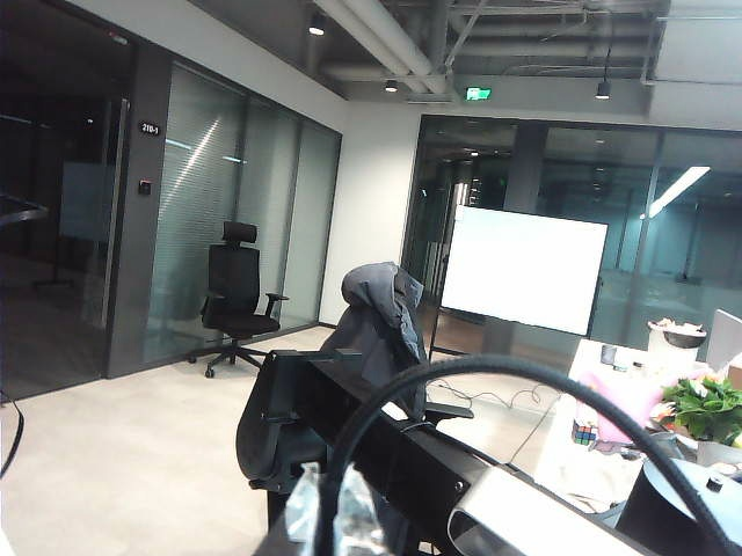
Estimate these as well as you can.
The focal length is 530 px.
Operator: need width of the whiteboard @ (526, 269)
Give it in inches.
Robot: Approximately 31.9in
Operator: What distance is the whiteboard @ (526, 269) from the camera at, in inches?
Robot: Approximately 115.7in
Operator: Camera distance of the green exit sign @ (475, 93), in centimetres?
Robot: Approximately 454.1cm
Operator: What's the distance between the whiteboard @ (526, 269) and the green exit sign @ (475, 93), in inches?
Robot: Approximately 87.4in
